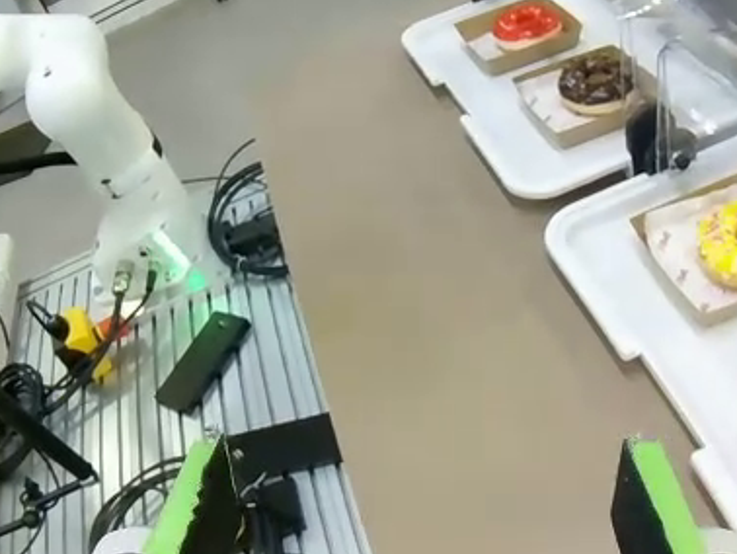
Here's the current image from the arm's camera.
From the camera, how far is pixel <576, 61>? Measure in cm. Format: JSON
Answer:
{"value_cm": 80.1}
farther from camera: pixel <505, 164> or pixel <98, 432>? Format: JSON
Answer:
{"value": "pixel <98, 432>"}
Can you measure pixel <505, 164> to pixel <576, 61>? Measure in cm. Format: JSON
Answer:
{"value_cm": 19.0}
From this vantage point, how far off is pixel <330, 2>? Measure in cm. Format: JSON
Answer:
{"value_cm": 330.4}
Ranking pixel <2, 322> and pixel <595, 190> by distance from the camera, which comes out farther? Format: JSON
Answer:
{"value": "pixel <2, 322>"}
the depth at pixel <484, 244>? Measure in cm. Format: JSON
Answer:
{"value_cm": 69.4}
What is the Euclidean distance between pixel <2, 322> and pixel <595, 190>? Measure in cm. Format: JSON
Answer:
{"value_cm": 92.0}
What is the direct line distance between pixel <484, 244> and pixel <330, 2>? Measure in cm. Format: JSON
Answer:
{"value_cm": 293.9}
